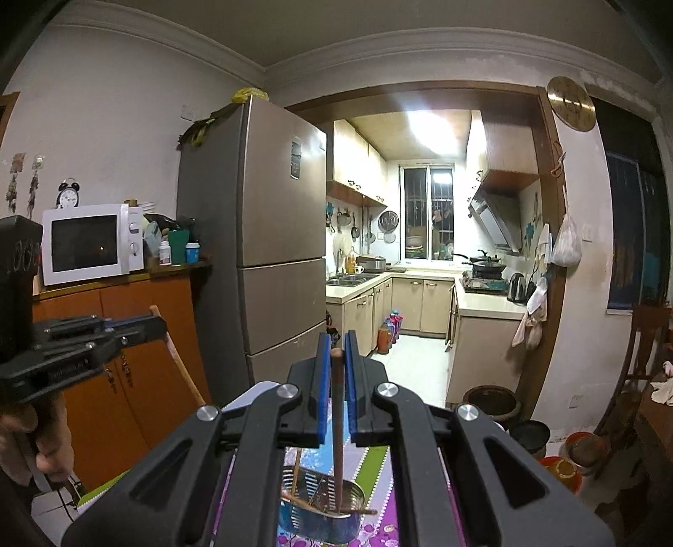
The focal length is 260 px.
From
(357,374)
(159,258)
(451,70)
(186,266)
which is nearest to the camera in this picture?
(357,374)

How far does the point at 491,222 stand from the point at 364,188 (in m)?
1.327

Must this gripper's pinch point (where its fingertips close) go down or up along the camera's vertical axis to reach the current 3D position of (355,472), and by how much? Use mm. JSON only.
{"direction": "down", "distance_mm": 381}

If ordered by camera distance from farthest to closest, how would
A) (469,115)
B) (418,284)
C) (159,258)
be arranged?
(418,284), (469,115), (159,258)

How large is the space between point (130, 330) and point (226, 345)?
983mm

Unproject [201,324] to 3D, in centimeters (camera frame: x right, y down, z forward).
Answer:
(-65.0, 21.9, 110.0)

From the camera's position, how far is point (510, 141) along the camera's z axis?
1180 mm

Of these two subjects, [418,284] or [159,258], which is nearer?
[159,258]

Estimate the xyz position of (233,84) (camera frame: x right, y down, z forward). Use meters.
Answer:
(-0.726, -1.352, 1.313)

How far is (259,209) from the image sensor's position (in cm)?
93.5

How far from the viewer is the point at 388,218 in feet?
11.341

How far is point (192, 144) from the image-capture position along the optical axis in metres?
1.023

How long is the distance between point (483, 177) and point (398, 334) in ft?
7.348

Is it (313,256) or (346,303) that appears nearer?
(313,256)

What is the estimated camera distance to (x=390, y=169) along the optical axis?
3.365m

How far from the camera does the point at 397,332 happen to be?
2997mm

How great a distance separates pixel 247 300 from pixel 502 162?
1.603 metres

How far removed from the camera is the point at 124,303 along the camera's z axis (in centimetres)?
67.4

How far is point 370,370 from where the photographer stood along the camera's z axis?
0.298 ft

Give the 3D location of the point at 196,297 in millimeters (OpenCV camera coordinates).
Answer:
(-673, 90, 1101)

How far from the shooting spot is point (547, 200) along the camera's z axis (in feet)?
3.501

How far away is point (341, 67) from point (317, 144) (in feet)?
2.317

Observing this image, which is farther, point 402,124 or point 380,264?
point 380,264

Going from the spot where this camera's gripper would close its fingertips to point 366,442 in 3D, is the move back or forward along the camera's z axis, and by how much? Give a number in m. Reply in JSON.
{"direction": "back", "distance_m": 0.063}

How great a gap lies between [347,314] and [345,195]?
1340mm

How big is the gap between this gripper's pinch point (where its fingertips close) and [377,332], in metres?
2.628

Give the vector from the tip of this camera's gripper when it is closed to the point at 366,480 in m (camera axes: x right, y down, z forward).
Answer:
(0.058, 0.384, 0.284)
